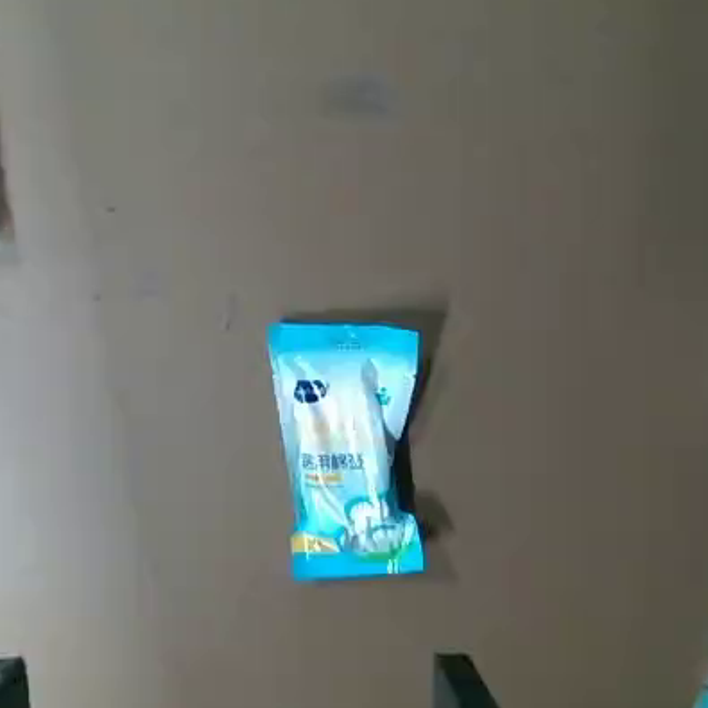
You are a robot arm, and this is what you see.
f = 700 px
To be aimed dead at the teal-and-white plastic packet at pixel [341, 379], I should move in my camera view up.
The approach-axis offset between the TCP and the teal-and-white plastic packet at pixel [341, 379] is 29.0 cm.
The teal-and-white plastic packet at pixel [341, 379] lies to the gripper's right.
